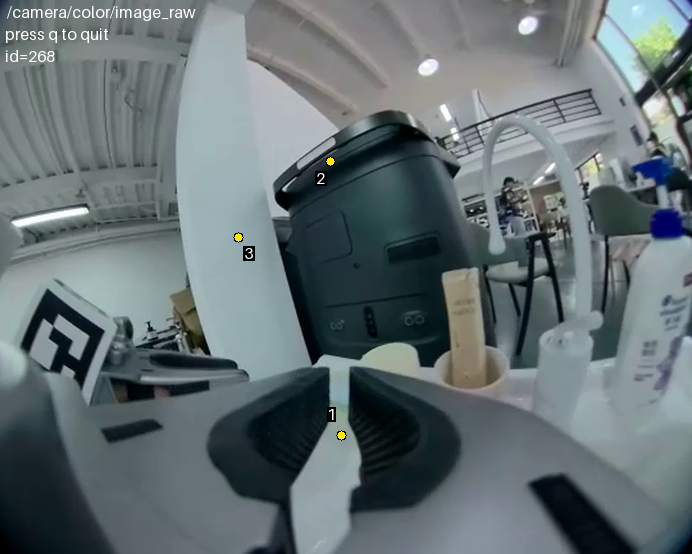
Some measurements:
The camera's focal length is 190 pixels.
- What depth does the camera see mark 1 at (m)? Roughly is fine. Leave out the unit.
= 0.23
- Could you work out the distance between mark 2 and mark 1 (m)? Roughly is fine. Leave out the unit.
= 0.57
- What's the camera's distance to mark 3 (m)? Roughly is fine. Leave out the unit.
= 0.47
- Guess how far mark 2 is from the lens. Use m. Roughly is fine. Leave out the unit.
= 0.45
